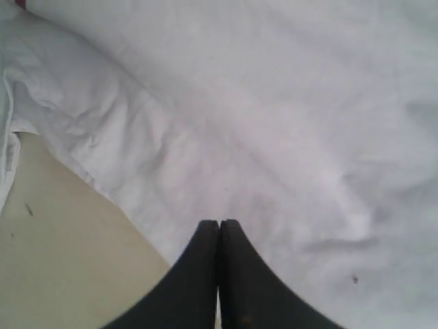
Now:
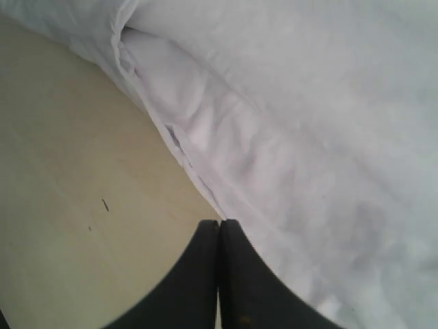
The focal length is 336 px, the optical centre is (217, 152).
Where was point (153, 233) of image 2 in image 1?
[81, 238]
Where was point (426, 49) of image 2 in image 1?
[336, 54]
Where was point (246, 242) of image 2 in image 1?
on the gripper
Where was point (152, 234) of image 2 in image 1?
[80, 239]
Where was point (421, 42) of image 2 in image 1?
[331, 47]
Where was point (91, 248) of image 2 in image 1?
[14, 257]
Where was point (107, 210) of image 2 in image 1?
[31, 215]
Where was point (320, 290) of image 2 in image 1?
hidden
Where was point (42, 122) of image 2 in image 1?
out of view
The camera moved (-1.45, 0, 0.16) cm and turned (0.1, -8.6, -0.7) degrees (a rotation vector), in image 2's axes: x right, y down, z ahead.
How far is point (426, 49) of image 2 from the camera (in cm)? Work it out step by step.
In image 1: (336, 54)
Lens distortion: small
Without the rotation = (336, 54) rotated by (-0.1, 8.6, 0.7) degrees = (398, 50)
Parallax in x = 398 - 426 = -28 px
Pixels from centre = 398 - 217 = 181 px
Depth = (focal length * move right - pixels from centre * move ahead) / parallax = (336 * (-1.45) - 181 * 0.16) / (-28) = (-487.2 - 28.96) / (-28) = -516.16 / (-28) = 18.4 cm
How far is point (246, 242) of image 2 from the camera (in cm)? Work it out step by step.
In image 1: it moves with the camera, so can't triangulate
Depth by eye ~ 9.8 cm
